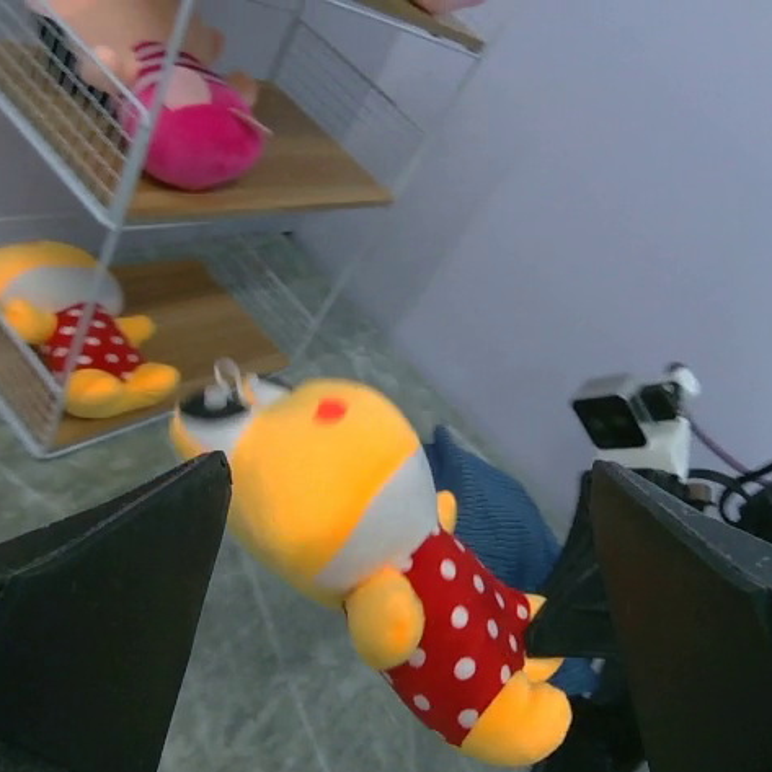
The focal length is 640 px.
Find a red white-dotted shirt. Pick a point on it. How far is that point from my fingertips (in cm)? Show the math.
Where the fingertips would meet: at (408, 471), depth ≈ 14.9 cm
Red white-dotted shirt: at (465, 656), depth ≈ 25.6 cm
Ahead = object depth - fingertip depth = 25.6 - 14.9 = 10.7 cm
Right of the fingertips ≈ 1.9 cm
Down from the fingertips ≈ 8.7 cm
Distance = √(ahead² + right² + down²) = √(10.7² + 1.9² + 8.7²) = 13.9 cm
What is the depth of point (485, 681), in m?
0.256
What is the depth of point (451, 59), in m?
0.805
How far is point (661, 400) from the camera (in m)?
0.375
